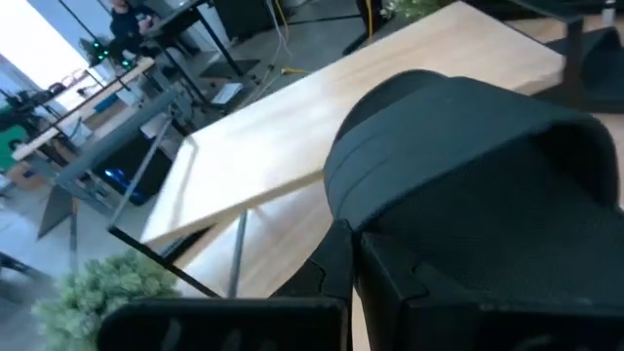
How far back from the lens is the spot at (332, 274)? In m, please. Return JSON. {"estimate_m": 0.065}
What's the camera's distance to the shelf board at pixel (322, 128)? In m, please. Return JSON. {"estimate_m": 0.311}
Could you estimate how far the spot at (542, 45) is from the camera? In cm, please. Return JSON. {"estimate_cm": 24.4}
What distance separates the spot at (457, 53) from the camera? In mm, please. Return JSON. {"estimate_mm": 290}
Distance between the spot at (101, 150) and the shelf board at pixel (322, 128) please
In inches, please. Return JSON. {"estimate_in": 113.1}
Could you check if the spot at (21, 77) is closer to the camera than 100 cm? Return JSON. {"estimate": false}
